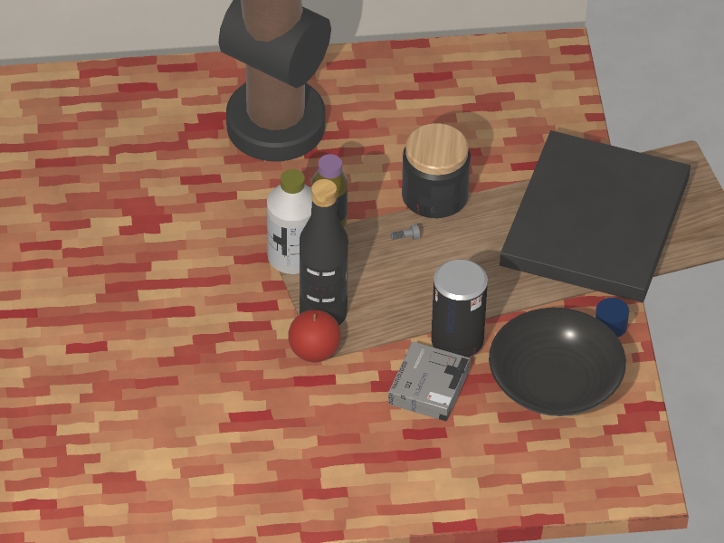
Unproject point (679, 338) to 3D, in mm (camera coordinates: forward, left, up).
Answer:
(5047, -480, -102)

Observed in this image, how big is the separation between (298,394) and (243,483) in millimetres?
153

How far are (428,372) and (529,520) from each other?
241mm

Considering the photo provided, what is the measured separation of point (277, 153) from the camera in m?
4.36

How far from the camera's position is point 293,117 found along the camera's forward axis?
4.36 meters

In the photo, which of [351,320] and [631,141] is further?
[631,141]

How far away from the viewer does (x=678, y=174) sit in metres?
4.33

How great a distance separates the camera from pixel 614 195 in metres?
4.30

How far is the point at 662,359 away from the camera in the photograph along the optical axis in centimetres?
502.0

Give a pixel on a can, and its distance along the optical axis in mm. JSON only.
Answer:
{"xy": [459, 308], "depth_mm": 4075}

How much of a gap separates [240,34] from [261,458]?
1.854 ft

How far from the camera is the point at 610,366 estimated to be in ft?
13.54

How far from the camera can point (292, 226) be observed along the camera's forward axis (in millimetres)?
4174

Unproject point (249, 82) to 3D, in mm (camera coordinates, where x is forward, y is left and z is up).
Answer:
(4324, 146, 244)

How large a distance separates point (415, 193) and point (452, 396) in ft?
1.05

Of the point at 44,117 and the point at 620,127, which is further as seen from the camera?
the point at 620,127

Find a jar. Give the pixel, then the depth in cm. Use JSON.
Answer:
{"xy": [435, 171], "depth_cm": 423.7}

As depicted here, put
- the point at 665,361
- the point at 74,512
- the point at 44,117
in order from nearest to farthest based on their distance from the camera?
the point at 74,512 < the point at 44,117 < the point at 665,361

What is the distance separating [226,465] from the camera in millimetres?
4045
